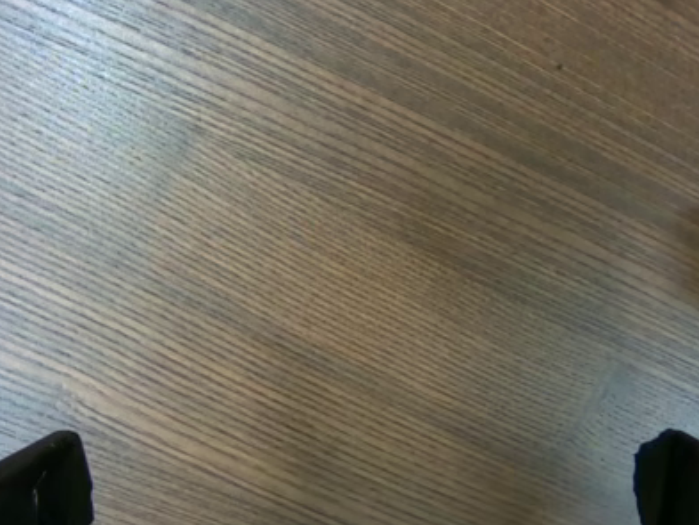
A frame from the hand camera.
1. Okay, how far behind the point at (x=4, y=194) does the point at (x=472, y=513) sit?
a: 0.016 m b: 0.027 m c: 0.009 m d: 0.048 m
b
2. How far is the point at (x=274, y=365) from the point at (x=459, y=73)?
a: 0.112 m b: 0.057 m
a
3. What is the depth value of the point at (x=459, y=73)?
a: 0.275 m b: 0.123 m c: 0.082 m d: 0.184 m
d
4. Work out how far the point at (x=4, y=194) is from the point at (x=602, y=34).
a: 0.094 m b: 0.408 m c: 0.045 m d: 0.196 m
d
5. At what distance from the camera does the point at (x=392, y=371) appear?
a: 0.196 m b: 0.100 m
a
